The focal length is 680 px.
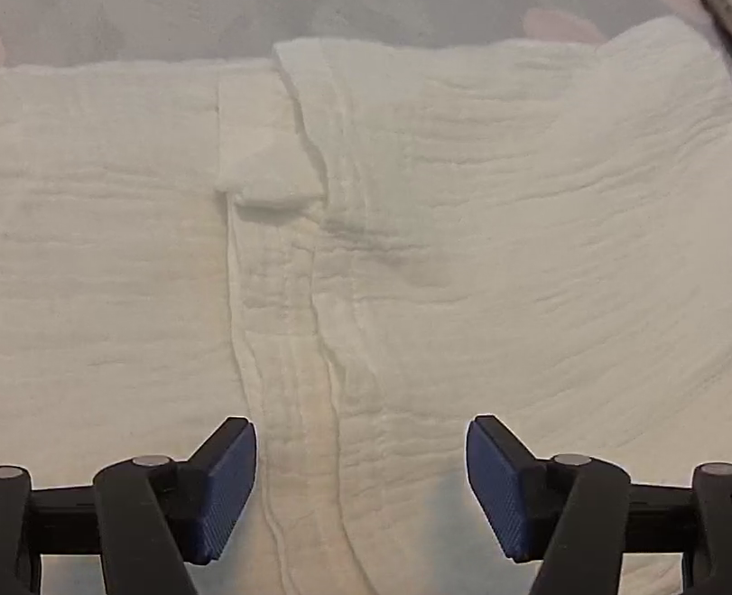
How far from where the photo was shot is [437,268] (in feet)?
0.730

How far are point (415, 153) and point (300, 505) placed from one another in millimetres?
126

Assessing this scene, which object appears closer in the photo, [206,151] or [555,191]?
[206,151]

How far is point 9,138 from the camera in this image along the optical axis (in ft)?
0.605

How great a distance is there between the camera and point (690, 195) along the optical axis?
27.7 centimetres

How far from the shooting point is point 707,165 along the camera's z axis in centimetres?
28.6

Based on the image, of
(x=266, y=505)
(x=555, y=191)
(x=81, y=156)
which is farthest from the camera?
(x=555, y=191)

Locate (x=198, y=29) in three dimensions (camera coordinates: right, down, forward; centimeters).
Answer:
(-7.2, -11.4, 26.5)

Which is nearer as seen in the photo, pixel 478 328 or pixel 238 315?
pixel 238 315

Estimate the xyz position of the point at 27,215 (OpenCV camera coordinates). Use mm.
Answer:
(-99, -23, 179)

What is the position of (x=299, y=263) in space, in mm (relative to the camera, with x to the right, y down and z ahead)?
(-20, -10, 206)

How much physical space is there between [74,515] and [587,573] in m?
0.069

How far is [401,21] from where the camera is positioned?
31.2cm

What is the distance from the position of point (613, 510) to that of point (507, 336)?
137 millimetres

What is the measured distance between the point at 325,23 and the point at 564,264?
0.508 feet

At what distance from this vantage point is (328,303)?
0.204 m

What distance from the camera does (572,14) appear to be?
373 millimetres

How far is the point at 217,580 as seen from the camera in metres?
0.160

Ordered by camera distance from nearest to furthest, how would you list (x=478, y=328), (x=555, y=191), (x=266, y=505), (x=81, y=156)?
(x=266, y=505) < (x=81, y=156) < (x=478, y=328) < (x=555, y=191)

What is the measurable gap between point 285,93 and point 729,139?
8.74 inches

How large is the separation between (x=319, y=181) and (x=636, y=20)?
307 mm

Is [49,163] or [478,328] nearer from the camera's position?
[49,163]

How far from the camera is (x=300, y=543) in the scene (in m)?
0.170
